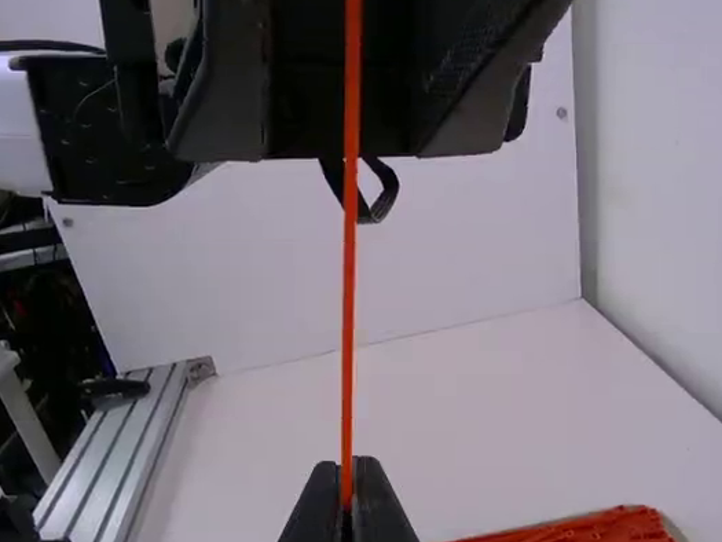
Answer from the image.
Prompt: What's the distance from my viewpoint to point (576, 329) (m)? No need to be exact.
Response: 0.82 metres from the camera.

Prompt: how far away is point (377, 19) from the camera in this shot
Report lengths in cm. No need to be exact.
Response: Somewhere near 11 centimetres.

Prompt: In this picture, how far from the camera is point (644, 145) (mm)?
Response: Around 693 millimetres.

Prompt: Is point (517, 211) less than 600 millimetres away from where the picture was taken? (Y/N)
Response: N.

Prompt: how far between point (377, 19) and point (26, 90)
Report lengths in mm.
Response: Straight line: 157 millimetres.

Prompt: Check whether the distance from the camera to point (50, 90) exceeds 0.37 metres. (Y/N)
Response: N.

